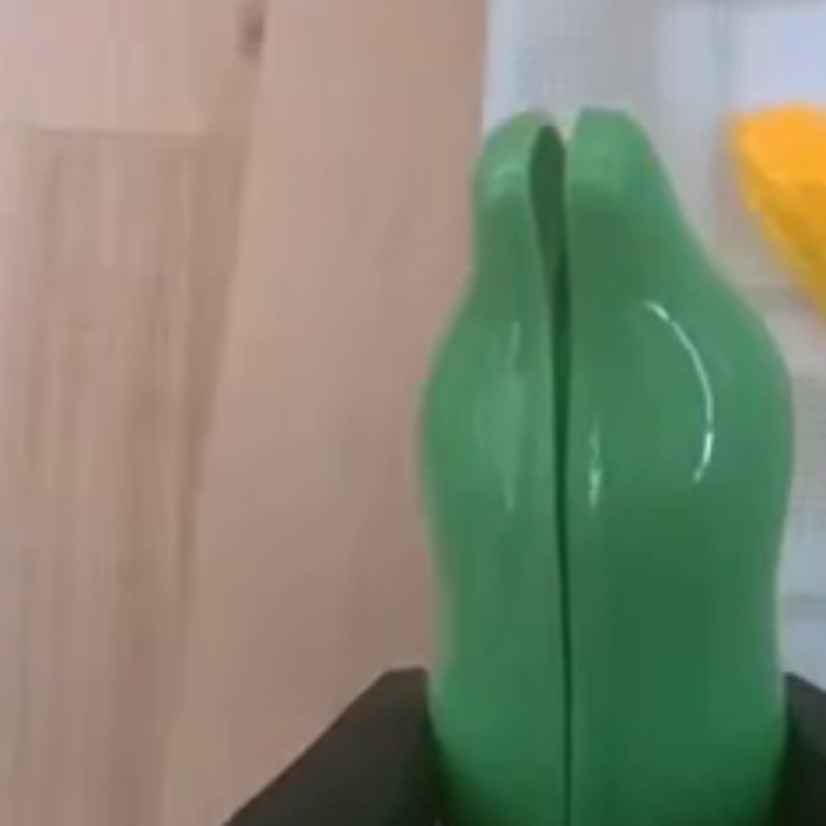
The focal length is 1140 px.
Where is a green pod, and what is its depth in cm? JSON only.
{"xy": [610, 407], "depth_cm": 7.8}
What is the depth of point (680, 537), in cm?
7.9
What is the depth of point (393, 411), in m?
0.156
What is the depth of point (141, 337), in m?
0.164
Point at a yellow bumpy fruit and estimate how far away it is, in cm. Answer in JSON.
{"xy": [820, 190], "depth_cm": 13.2}
